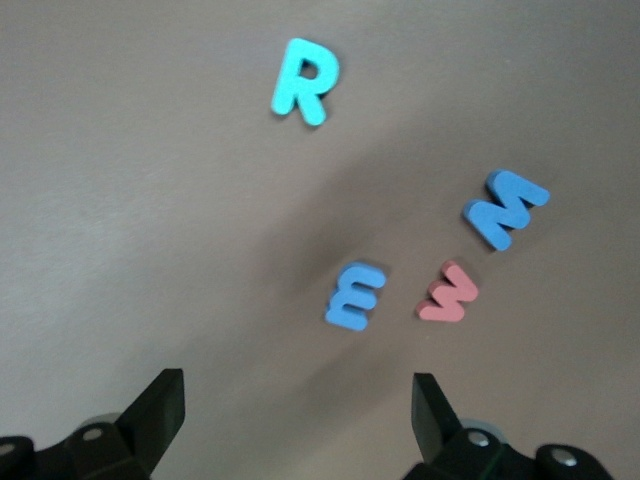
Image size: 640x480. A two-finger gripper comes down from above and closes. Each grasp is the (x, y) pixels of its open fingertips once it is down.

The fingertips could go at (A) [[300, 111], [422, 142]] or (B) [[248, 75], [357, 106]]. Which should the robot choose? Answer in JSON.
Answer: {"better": "B", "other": "finger_hits_object"}

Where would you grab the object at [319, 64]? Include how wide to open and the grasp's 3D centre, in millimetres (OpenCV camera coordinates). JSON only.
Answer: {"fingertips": [[258, 66], [352, 101]], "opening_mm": 47, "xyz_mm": [-8, -76, 183]}

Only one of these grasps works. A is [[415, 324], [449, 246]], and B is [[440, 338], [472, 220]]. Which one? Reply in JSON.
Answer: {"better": "A", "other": "blocked"}

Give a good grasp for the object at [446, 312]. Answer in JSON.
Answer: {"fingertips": [[414, 277], [480, 309]]}

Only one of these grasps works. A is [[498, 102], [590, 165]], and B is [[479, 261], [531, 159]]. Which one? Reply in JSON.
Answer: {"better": "B", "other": "misses"}

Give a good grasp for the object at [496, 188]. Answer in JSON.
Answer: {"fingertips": [[462, 178], [536, 232]]}

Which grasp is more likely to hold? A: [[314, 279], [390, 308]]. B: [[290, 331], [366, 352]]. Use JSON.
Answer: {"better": "A", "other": "misses"}

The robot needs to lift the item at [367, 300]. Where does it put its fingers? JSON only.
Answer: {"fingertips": [[314, 282], [392, 304]]}

